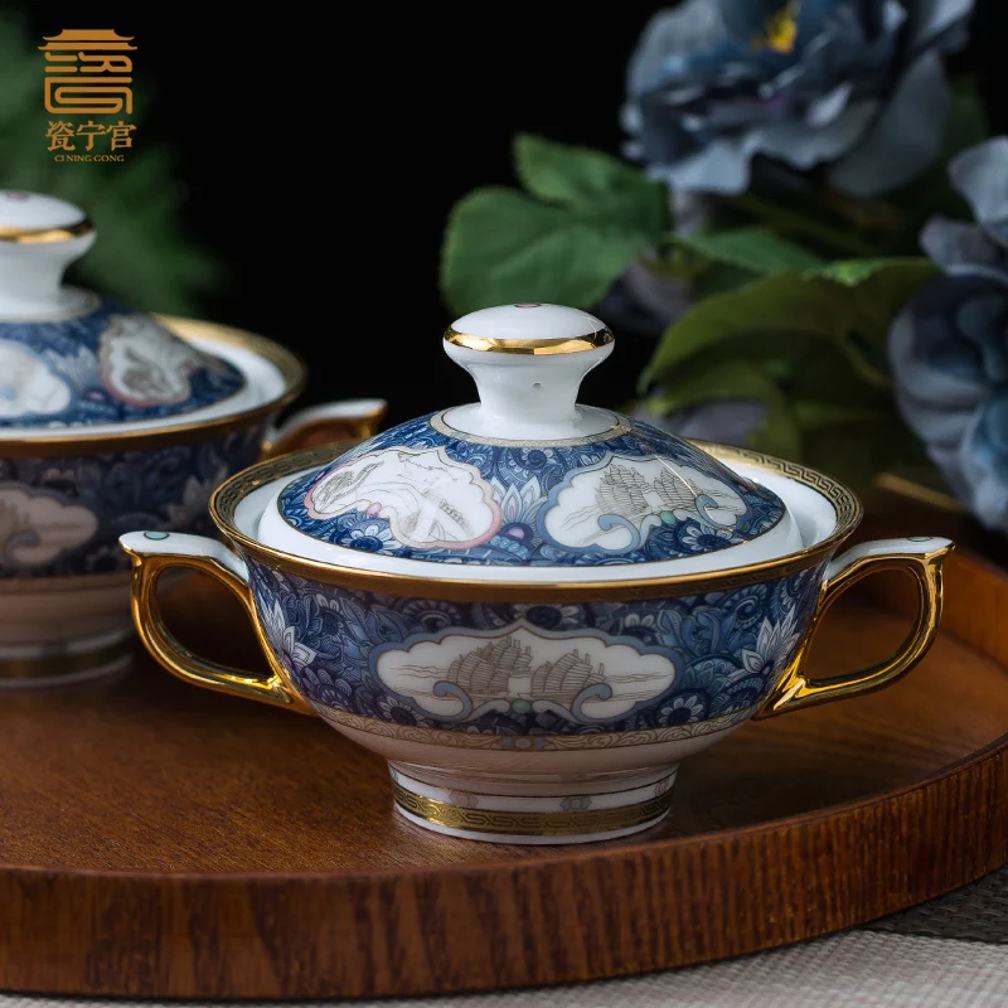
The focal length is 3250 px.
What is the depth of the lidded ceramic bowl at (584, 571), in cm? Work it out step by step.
Endpoints: (122, 540), (947, 550)
Real span ≈ 14.8 cm
Span in the image = sqrt((947 - 122)^2 + (550 - 540)^2) = 825 px
Depth = focal length * real span / span in the image = 3250 * 14.8 / 825 = 58.3 cm
